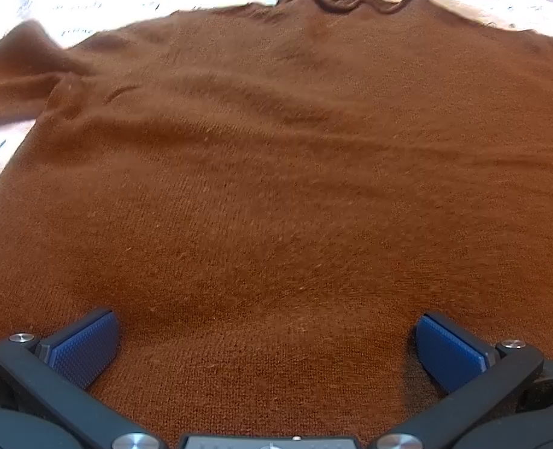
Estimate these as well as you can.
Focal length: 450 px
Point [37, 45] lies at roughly 27.5 centimeters from the camera.
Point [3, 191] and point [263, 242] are 11.9 centimeters apart.
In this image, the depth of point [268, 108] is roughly 23.8 centimeters.
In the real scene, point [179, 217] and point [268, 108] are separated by 9.2 centimeters, point to point.
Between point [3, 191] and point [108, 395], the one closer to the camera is point [108, 395].
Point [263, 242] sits 16.9 centimeters from the camera.
